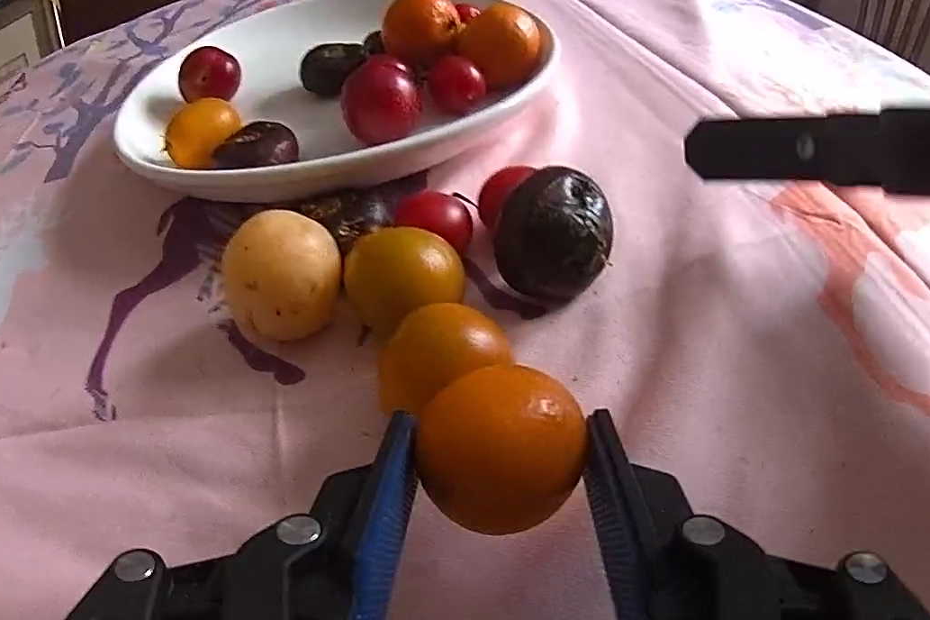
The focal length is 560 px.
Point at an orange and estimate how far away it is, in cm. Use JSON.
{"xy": [504, 435], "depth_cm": 10.3}
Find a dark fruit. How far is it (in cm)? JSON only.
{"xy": [554, 228], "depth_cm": 17.2}
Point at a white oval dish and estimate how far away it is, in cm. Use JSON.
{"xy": [269, 44], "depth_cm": 34.6}
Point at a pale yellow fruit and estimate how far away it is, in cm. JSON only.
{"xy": [284, 260], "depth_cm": 16.3}
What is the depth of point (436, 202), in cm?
20.0
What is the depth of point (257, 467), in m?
0.149
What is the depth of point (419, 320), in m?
0.145
